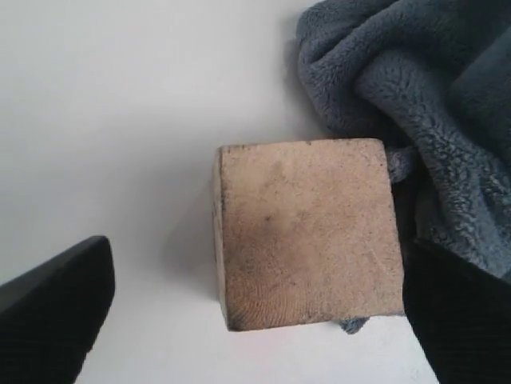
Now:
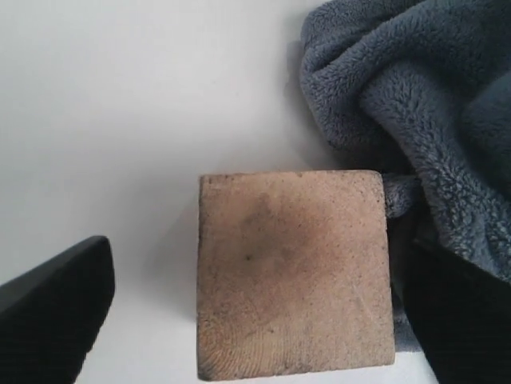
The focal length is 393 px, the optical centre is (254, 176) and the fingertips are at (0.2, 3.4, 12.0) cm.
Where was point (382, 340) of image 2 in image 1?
[395, 289]
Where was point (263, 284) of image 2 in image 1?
[283, 242]
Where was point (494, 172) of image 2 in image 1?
[484, 133]
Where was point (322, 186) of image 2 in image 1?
[330, 152]
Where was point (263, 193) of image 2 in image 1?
[277, 160]
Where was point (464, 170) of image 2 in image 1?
[456, 133]
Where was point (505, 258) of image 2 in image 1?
[500, 208]
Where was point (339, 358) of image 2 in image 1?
[357, 307]
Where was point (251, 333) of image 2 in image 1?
[275, 286]
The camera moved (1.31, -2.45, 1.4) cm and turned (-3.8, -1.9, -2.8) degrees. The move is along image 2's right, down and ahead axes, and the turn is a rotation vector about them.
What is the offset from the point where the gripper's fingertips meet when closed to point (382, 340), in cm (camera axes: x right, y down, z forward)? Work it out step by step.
Same point in image 1: (395, 289)
Lens distortion: small
Without the rotation = (395, 289) rotated by (3.8, 1.9, 2.8) degrees = (402, 269)
Shift in y = 269 - 340 = -71 px
Pixels from centre = 269 - 176 = 93 px
Depth = (focal length · move down - pixels from centre · move ahead) / shift = (393 · (-2.45) - 93 · 1.4) / (-71) = (-962.85 - 130.2) / (-71) = -1093.05 / (-71) = 15.4 cm
Right of the camera = (x - centre x) · depth / focal length = (382 - 254) · 15.4 / 393 = 5.0 cm
Down from the camera = (y - centre y) · depth / focal length = (340 - 176) · 15.4 / 393 = 6.4 cm
From the fingertips = (right, down, depth) - fingertips = (5.0, 6.4, 15.4) - (0.2, 3.4, 12.0) = (4.8, 3.0, 3.4) cm
Between the fingers? no
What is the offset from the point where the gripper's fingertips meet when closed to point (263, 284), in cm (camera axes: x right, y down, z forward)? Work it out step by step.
Same point in image 1: (283, 242)
Lens distortion: small
Without the rotation = (283, 242) rotated by (3.8, 1.9, 2.8) degrees = (293, 217)
Shift in y = 217 - 284 = -67 px
Pixels from centre = 217 - 176 = 41 px
Depth = (focal length · move down - pixels from centre · move ahead) / shift = (393 · (-2.45) - 41 · 1.4) / (-67) = (-962.85 - 57.4) / (-67) = -1020.25 / (-67) = 15.2 cm
Right of the camera = (x - centre x) · depth / focal length = (263 - 254) · 15.2 / 393 = 0.3 cm
Down from the camera = (y - centre y) · depth / focal length = (284 - 176) · 15.2 / 393 = 4.2 cm
From the fingertips = (right, down, depth) - fingertips = (0.3, 4.2, 15.2) - (0.2, 3.4, 12.0) = (0.1, 0.8, 3.2) cm
Between the fingers? no
